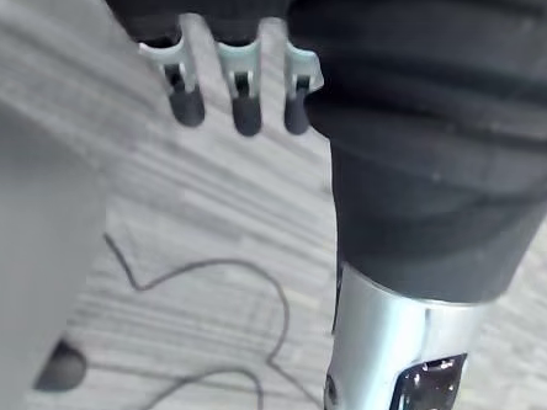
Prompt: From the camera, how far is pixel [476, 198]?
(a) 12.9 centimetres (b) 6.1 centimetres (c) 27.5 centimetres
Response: (b) 6.1 centimetres

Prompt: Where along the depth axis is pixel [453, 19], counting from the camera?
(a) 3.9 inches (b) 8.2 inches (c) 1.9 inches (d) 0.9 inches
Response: (c) 1.9 inches

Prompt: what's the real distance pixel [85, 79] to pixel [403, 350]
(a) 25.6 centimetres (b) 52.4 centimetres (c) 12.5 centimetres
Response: (b) 52.4 centimetres

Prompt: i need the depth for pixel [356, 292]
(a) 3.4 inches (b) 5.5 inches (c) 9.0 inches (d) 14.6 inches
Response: (a) 3.4 inches

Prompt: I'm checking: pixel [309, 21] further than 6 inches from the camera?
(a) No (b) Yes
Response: (a) No

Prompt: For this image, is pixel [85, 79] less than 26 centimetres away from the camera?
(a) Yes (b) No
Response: (b) No

